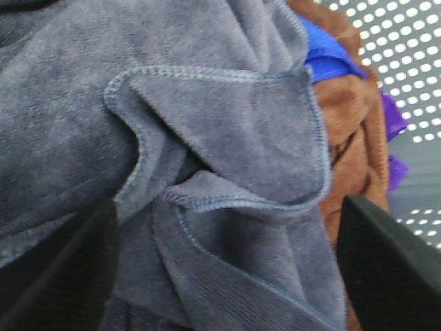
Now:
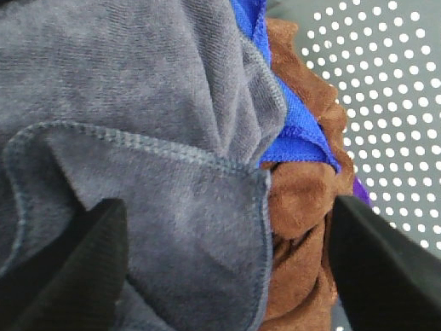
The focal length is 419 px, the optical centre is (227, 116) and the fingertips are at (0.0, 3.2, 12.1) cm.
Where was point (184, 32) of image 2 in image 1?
out of view
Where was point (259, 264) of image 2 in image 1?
[317, 144]
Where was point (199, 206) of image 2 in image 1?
[259, 113]
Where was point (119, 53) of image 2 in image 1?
[161, 14]
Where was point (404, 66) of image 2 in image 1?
out of view
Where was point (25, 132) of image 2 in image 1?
[114, 82]
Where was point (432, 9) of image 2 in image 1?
out of view
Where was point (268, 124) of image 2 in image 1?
[295, 50]
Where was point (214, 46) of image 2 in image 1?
out of view
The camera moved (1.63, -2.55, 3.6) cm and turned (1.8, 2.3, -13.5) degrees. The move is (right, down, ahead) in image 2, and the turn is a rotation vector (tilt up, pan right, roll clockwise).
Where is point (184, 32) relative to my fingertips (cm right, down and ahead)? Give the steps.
In image 1: out of view, so can't triangulate
Estimated depth ≈ 18.0 cm
Right of the camera = (x − centre x) × depth / focal length = (184 − 227) × 18.0 / 419 = -1.8 cm
Down from the camera = (y − centre y) × depth / focal length = (32 − 116) × 18.0 / 419 = -3.6 cm
Offset = (right, down, depth) − fingertips = (-1.8, -3.6, 18.0) − (0.0, 3.2, 12.1) = (-1.8, -6.8, 5.9) cm
If I closed now, would that point be between the fingertips? no
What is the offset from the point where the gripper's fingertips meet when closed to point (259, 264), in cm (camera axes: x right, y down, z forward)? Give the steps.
In image 1: (317, 144)
Lens distortion: small
Corrected for the turn = (317, 144) rotated by (-1.8, -2.3, 13.5) degrees = (289, 175)
Disparity in y = 175 − 264 = -89 px
Pixels from centre = 175 − 116 = 59 px
Depth = (focal length × move down − pixels from centre × move ahead) / disparity = (419 × (-2.55) − 59 × 3.6) / (-89) = (-1068.45 − 212.4) / (-89) = -1280.85 / (-89) = 14.4 cm
Right of the camera = (x − centre x) × depth / focal length = (259 − 227) × 14.4 / 419 = 1.1 cm
Down from the camera = (y − centre y) × depth / focal length = (264 − 116) × 14.4 / 419 = 5.1 cm
Offset = (right, down, depth) − fingertips = (1.1, 5.1, 14.4) − (0.0, 3.2, 12.1) = (1.1, 1.9, 2.3) cm
If I closed now, would that point be between the fingertips? no
